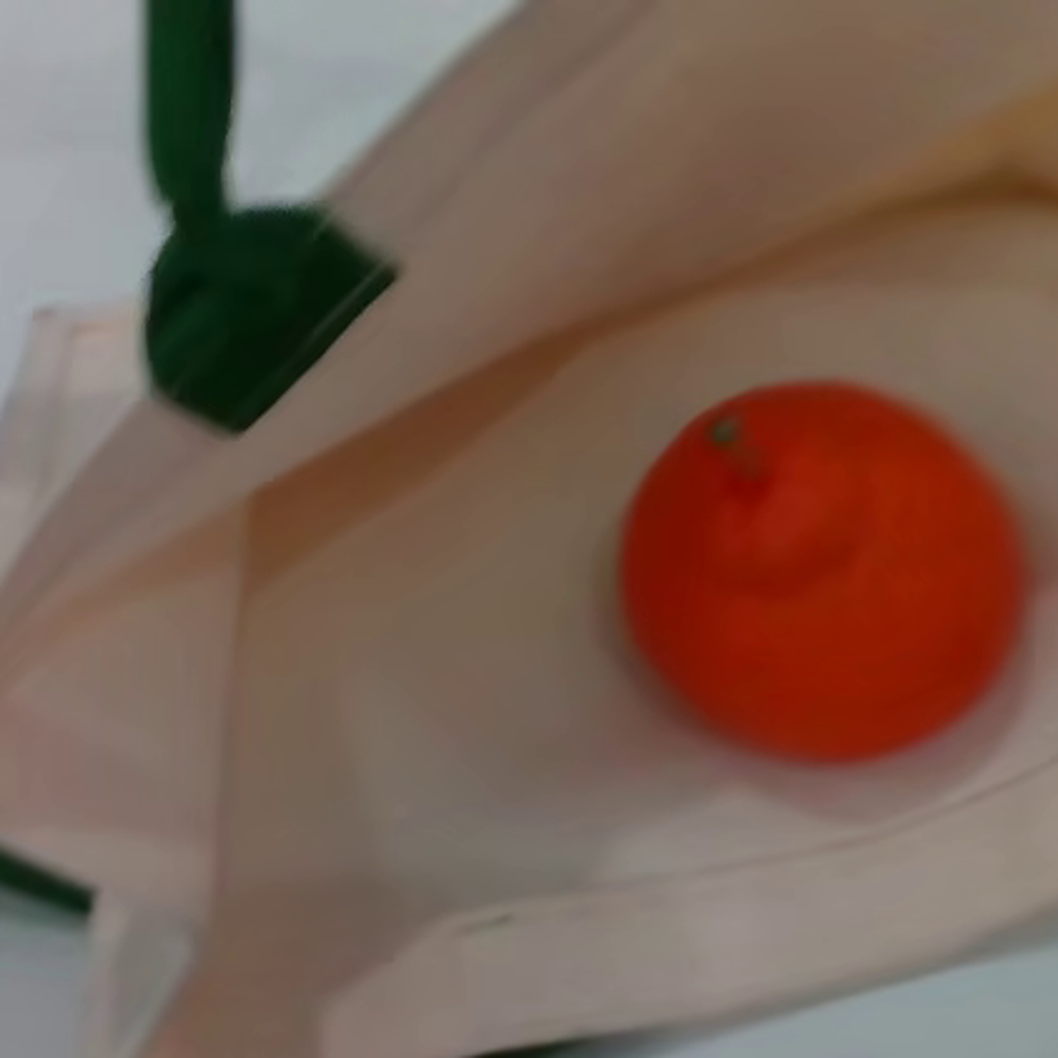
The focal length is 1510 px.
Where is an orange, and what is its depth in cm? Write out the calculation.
Position in the image: (823, 565)
Edge pixels: (682, 433), (962, 713)
Size in the image = √((962 - 682)² + (713 - 433)²) = 396 px
True size ≈ 8.3 cm
Depth = focal length × true size / size in the image = 1510 × 8.3 / 396 = 31.6 cm
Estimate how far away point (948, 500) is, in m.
0.310
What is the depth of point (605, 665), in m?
0.354
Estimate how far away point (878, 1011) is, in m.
0.303
